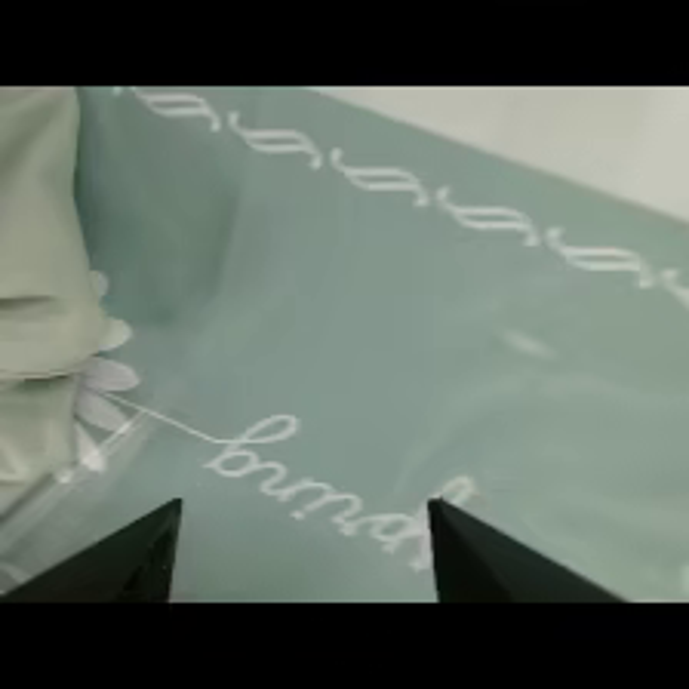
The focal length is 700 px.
Prompt: How much farther into the scene does point x=459, y=469 lie than point x=678, y=299? Answer in a sentence.
Response: The camera's distance to point x=459, y=469 is greater than its distance to point x=678, y=299 by 37mm.

Prompt: Is the distance from the camera to point x=124, y=549 greater than the distance to point x=585, y=318? Return a boolean.
Response: false

Prompt: What distance is there between point x=459, y=469 and point x=379, y=143? Answer in a sentence.
Response: distance from point x=459, y=469 to point x=379, y=143 is roughly 113mm

